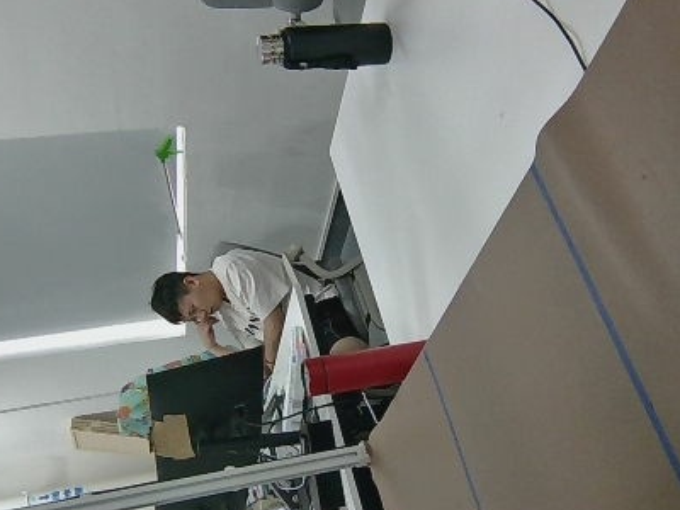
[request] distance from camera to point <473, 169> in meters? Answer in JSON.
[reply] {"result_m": 1.13}
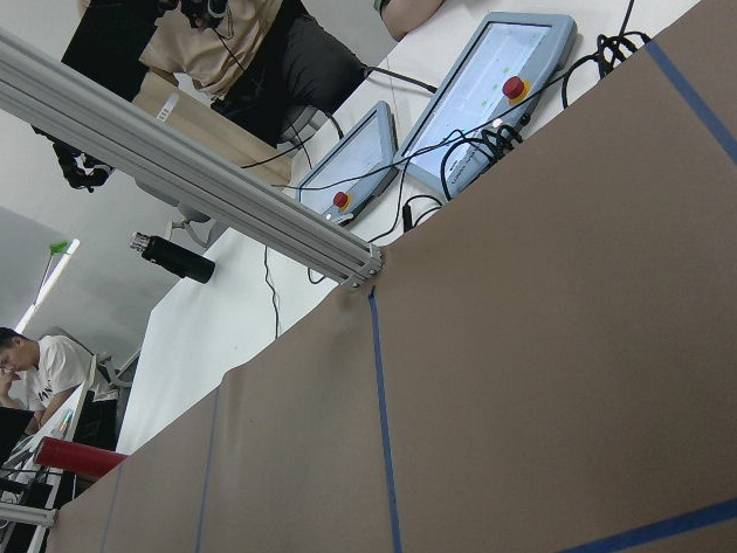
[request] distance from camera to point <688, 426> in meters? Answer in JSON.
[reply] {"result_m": 0.35}
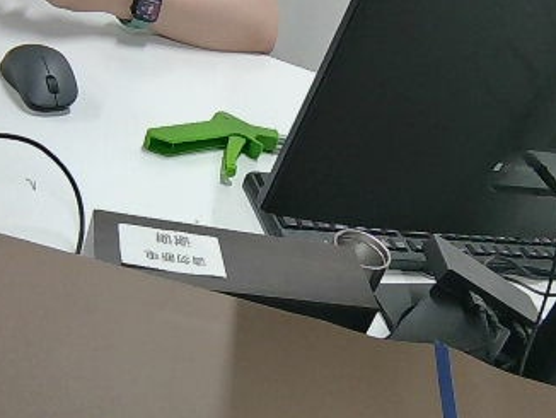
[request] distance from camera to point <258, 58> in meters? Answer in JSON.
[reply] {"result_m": 1.15}
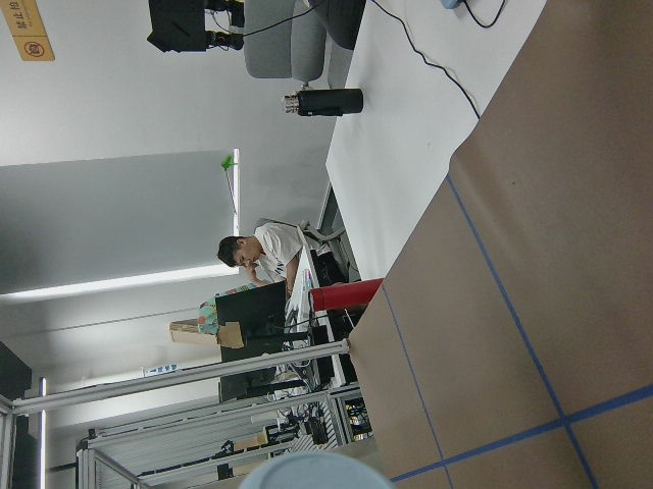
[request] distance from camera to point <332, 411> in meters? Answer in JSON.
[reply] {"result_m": 1.92}
